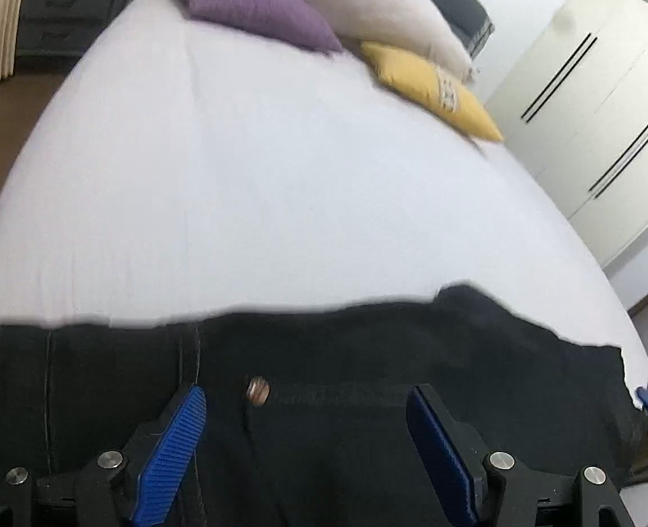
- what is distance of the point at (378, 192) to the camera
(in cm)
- 38.1 centimetres.
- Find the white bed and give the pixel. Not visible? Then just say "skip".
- (258, 187)
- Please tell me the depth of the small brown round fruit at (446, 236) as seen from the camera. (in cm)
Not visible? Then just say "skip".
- skip
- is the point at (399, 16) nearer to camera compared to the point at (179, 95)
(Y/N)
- N.
